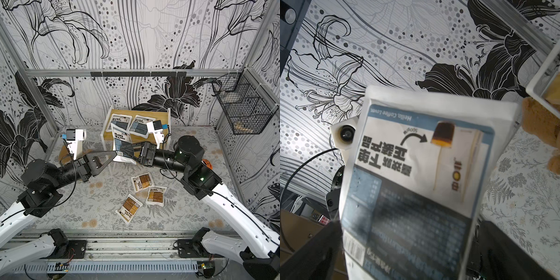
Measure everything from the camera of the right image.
* **wrist frame vert delta from the gripper axis to the blue-panelled pouch seen at x=420, y=183:** 0.03 m up.
